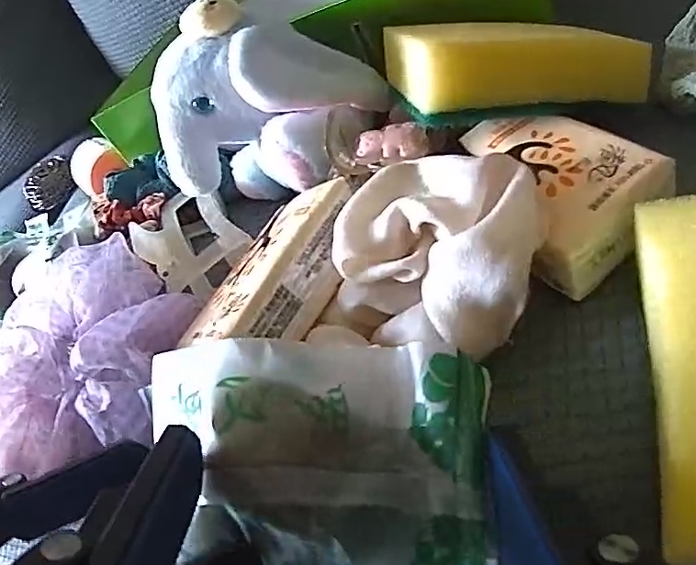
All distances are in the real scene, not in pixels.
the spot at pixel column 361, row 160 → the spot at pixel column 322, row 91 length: 32 mm
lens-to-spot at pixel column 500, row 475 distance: 101 mm
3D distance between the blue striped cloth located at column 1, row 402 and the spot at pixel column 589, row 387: not visible
